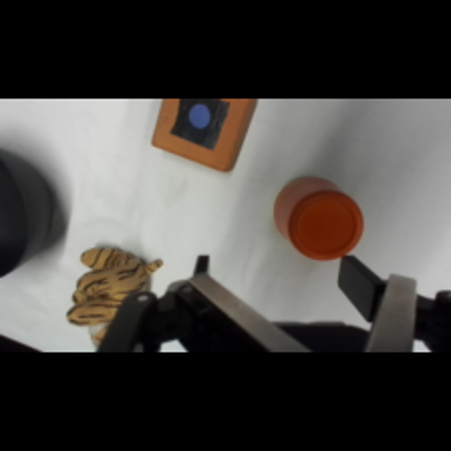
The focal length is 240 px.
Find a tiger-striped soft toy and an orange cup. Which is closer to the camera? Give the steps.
Tiger-striped soft toy: pixel (115, 274), depth ≈ 27.6 cm
Orange cup: pixel (323, 222), depth ≈ 20.9 cm
Compare the depths: 20.9 < 27.6
Closer: orange cup
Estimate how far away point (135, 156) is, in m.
0.303
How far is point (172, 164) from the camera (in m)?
0.298
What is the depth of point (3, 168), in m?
0.324
